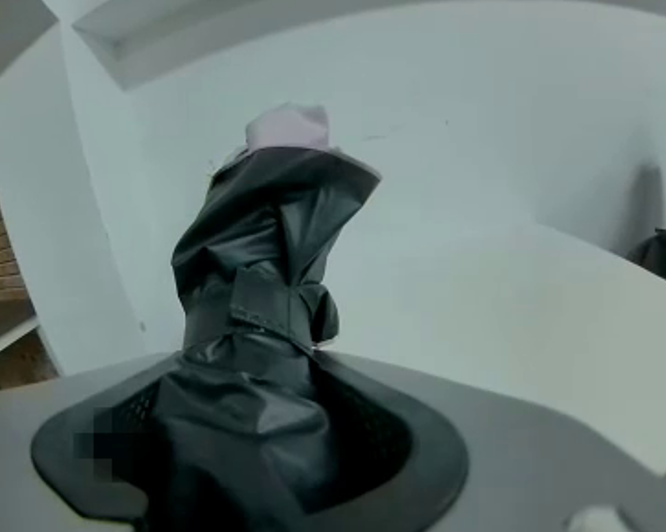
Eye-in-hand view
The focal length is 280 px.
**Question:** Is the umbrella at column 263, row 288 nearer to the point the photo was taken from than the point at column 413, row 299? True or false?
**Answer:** True

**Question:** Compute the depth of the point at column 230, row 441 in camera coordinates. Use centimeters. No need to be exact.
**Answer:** 6 centimeters

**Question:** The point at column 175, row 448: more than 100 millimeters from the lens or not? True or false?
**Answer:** False

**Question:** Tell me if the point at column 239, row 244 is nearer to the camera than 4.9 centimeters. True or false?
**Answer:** False

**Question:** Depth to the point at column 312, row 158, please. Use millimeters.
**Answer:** 95 millimeters

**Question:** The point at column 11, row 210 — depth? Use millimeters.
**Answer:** 391 millimeters

